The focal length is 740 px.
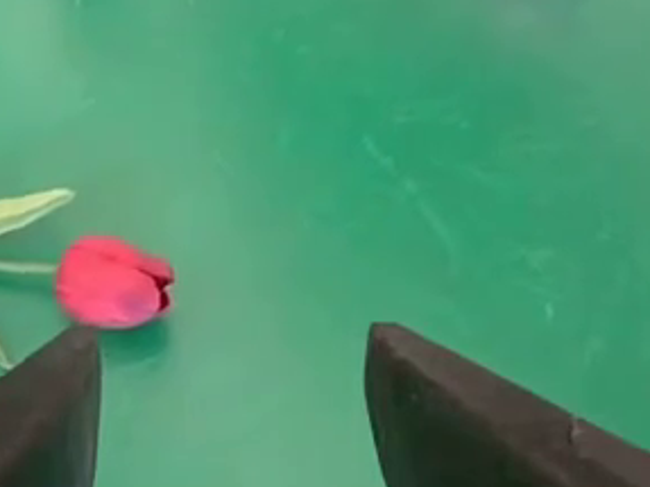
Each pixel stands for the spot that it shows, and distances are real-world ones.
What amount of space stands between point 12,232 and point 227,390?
11.7 centimetres

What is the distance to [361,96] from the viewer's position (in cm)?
37.4

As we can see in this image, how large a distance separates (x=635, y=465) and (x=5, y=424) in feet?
0.189

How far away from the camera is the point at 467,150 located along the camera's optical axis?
367 millimetres

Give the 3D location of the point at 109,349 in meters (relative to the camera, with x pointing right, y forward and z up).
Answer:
(-0.085, 0.283, -0.042)

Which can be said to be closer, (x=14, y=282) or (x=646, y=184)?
(x=14, y=282)

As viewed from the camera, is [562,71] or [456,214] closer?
[456,214]

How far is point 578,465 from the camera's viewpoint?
7.1cm

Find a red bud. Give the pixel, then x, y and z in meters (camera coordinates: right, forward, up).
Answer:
(112, 282), at (-0.079, 0.266, -0.014)

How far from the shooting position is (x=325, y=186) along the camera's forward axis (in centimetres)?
34.2

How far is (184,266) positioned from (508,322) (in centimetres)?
13.5

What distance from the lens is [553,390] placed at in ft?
1.017

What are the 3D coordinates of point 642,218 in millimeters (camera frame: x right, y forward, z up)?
(137, 363, 11)

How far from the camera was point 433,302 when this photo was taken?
1.053 feet

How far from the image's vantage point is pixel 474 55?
1.317 ft

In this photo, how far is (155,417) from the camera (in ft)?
0.895

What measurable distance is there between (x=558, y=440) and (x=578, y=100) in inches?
13.69
